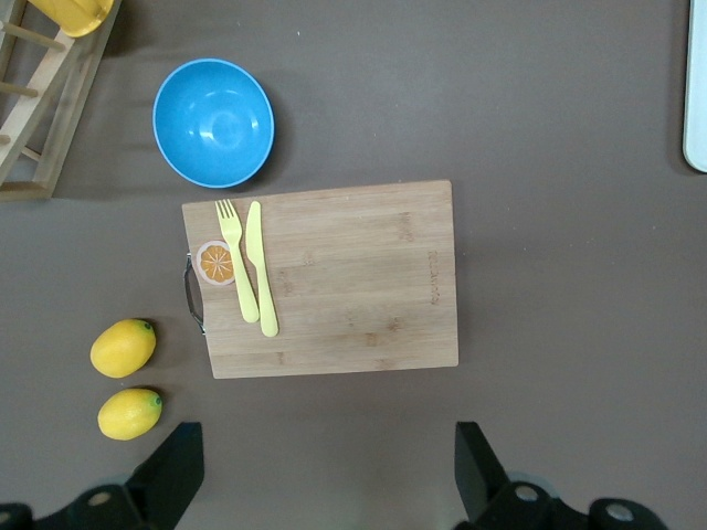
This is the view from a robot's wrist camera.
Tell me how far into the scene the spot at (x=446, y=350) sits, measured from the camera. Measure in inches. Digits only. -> 21.6
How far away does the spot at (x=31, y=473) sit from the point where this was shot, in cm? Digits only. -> 65.5
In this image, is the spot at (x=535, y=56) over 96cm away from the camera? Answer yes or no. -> No.
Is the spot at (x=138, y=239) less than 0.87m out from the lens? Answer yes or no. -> Yes.
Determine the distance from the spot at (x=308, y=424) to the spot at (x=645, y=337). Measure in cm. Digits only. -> 46.1
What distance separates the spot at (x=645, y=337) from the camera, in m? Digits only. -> 0.542
